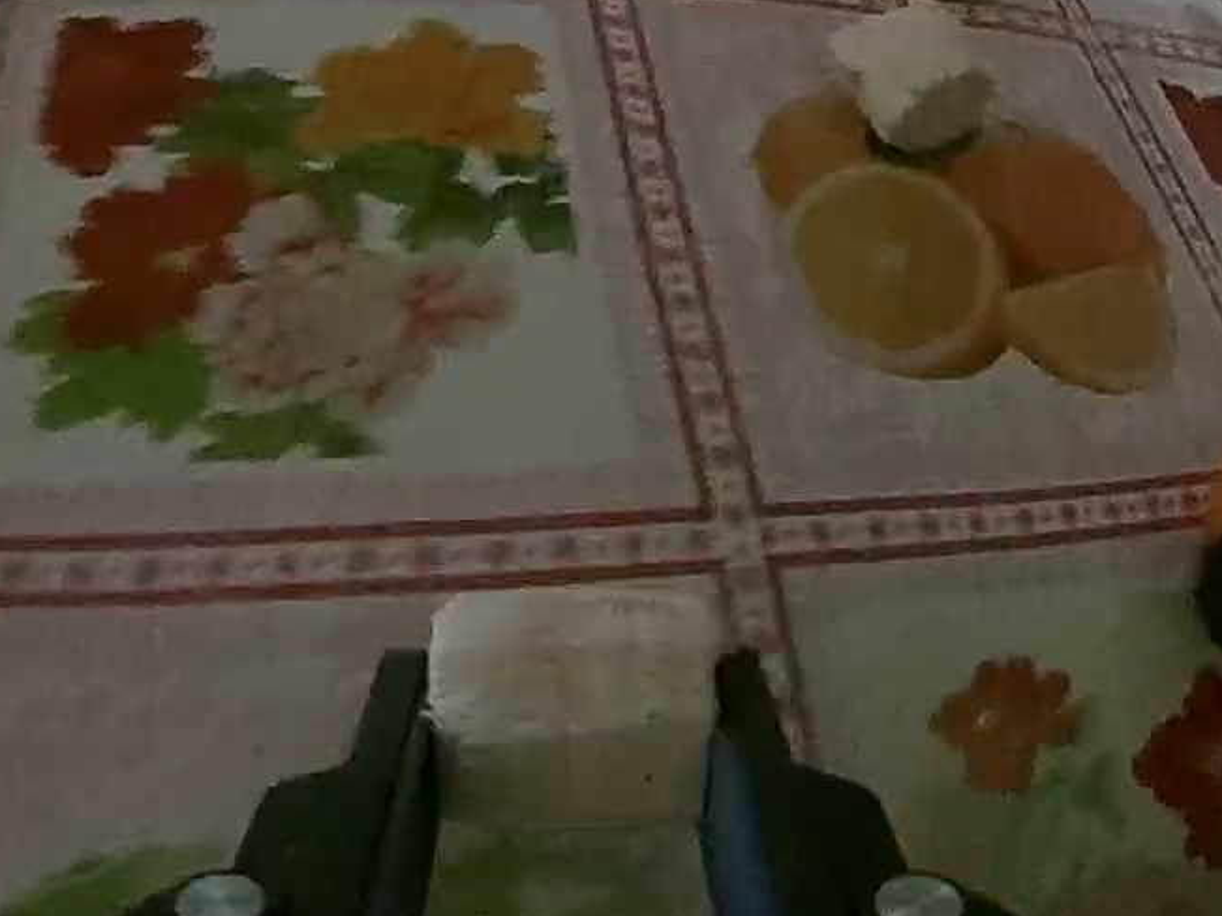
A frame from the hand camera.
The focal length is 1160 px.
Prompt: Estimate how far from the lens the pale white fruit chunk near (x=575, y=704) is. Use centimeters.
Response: about 10.8 cm

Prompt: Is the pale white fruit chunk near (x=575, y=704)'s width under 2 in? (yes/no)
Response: yes

